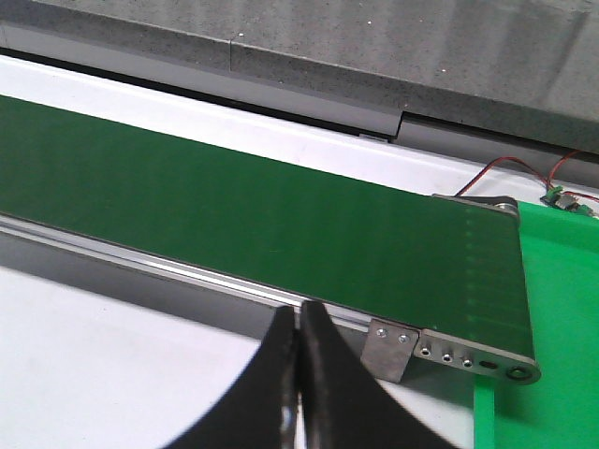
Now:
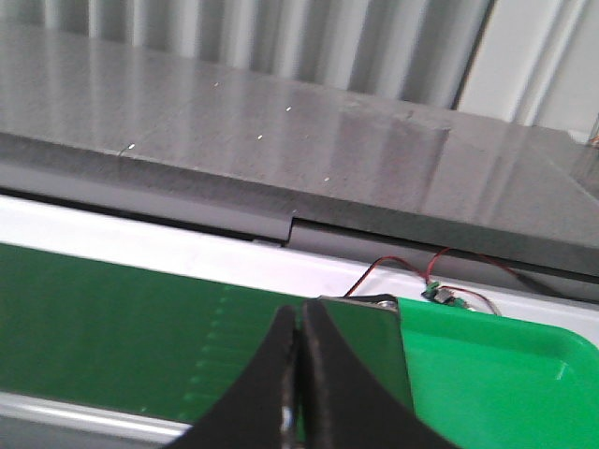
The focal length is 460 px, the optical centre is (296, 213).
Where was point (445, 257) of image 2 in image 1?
[573, 161]
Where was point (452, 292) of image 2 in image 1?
[576, 198]
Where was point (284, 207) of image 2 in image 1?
[396, 100]
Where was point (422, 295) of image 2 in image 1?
[541, 199]
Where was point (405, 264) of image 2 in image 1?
[525, 166]
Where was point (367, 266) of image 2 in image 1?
[481, 166]
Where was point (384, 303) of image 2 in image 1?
[502, 205]
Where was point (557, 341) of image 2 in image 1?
out of view
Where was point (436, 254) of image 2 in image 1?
[562, 157]
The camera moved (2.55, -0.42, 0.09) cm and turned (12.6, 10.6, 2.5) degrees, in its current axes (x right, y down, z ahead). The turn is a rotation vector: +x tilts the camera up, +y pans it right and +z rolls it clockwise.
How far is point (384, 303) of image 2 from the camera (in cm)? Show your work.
Match in image 1: (502, 205)
Lens distortion: small
Corrected for the turn = (502, 205) rotated by (-12.6, -10.6, -2.5) degrees = (411, 298)
Parallax in x = 411 - 384 = 27 px
Pixels from centre = 411 - 296 = 115 px
Depth = (focal length * move right - pixels from centre * move ahead) / parallax = (460 * 2.55 - 115 * 0.09) / 27 = (1173 - 10.35) / 27 = 1162.65 / 27 = 43.1 cm
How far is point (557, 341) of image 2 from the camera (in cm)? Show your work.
Match in image 1: out of view, so can't triangulate
Depth: about 50.4 cm
